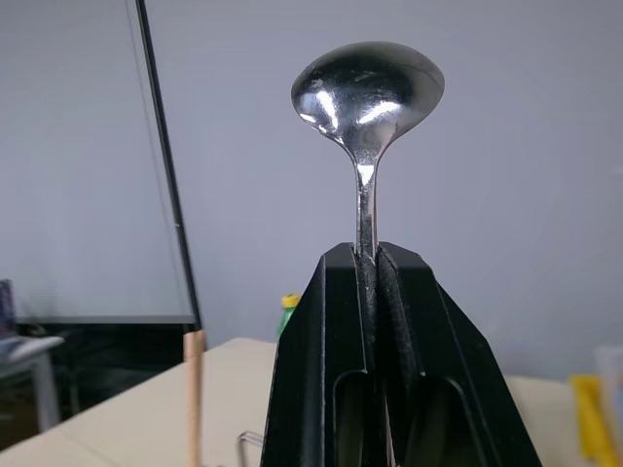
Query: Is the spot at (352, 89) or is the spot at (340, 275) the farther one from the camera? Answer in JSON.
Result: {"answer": "spot at (352, 89)"}
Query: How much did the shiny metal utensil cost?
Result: Can't tell from the photo.
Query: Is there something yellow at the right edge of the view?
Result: Yes, there is a blurry yellow object at the right edge.
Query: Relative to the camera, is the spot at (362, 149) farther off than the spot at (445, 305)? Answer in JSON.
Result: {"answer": true}
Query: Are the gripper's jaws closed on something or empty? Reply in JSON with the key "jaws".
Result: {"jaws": "closed on something"}
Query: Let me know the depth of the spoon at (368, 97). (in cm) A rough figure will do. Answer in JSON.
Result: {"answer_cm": 11}
